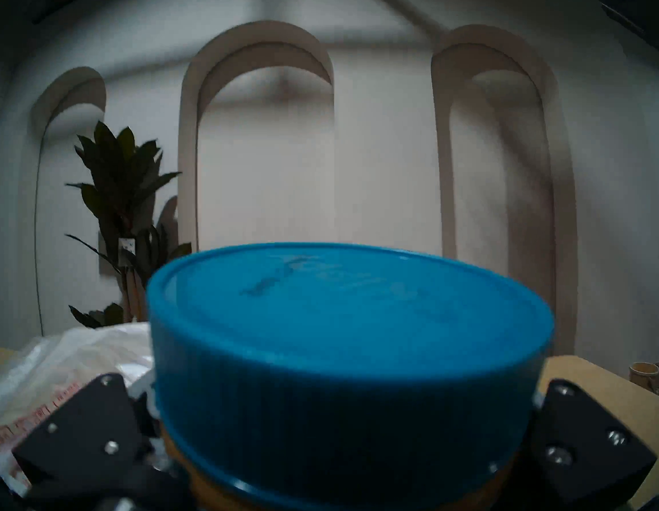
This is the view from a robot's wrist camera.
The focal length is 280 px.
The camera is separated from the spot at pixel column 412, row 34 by 1.33 m.
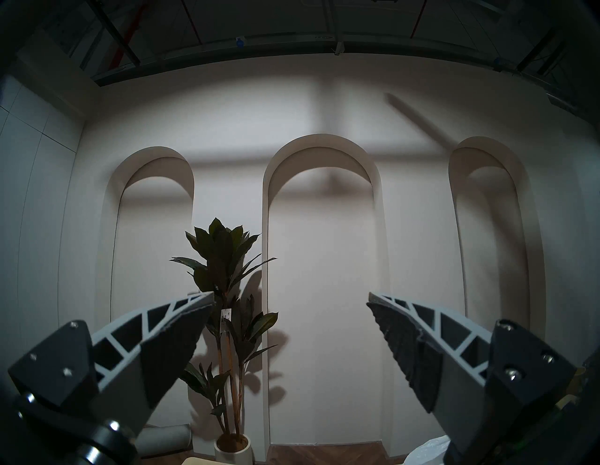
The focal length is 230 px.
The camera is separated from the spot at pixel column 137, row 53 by 2.84 m.
